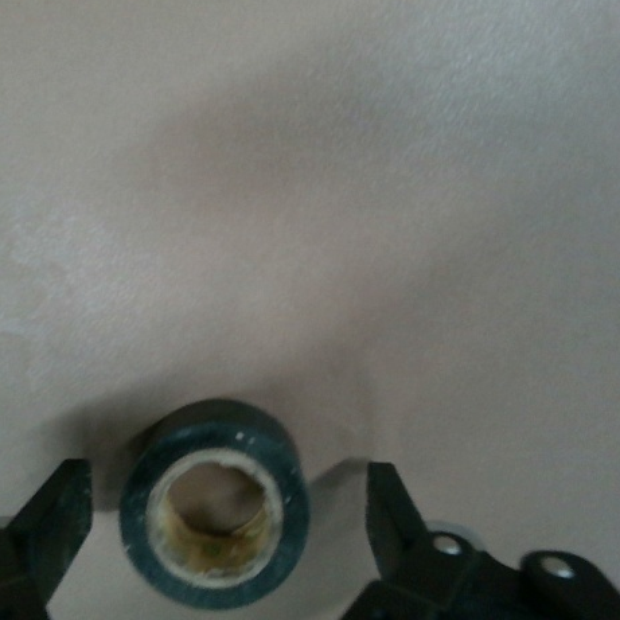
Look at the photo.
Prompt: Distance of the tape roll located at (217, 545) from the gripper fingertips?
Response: around 0.7 in

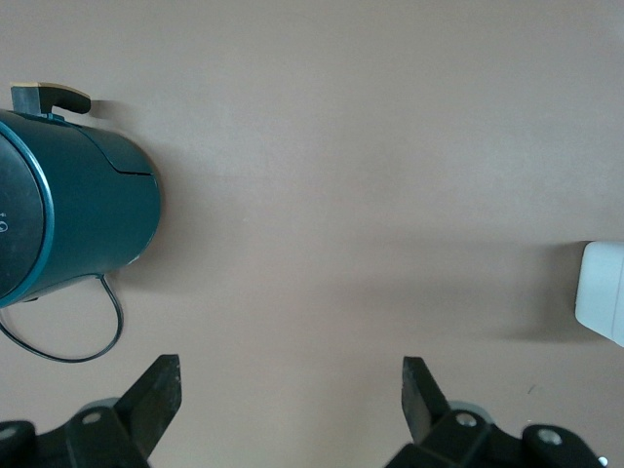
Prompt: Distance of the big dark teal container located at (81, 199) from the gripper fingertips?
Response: around 14.6 in

